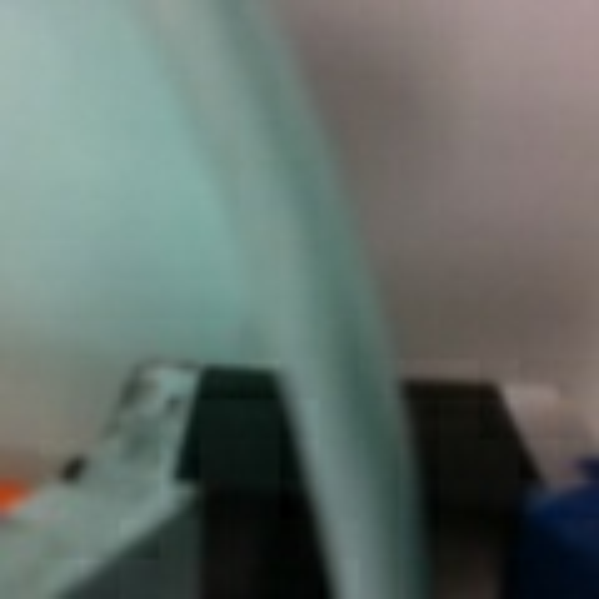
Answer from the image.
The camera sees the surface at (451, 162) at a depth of 5.7 inches.
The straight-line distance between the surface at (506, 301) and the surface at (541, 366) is 0.6 inches.
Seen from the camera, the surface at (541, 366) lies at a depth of 6.1 inches.
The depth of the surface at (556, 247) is 5.9 inches.
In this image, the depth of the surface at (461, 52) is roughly 5.5 inches.
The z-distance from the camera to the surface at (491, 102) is 5.6 inches.
